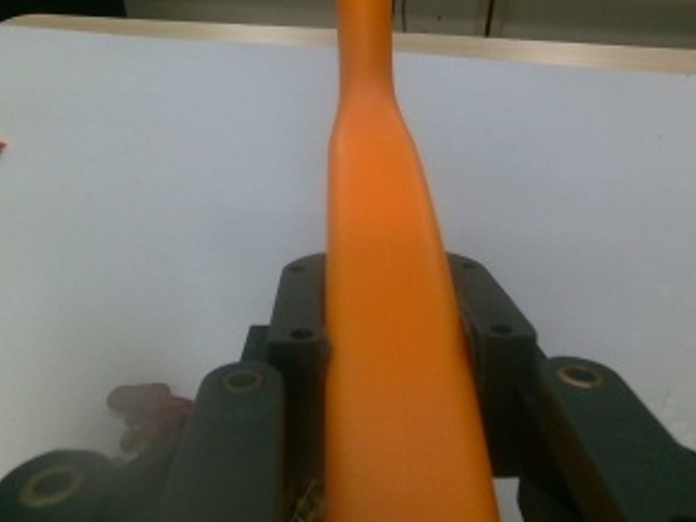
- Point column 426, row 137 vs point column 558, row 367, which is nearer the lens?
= point column 558, row 367
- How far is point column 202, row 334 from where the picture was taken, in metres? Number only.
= 0.171
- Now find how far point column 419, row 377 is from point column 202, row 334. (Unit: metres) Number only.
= 0.112
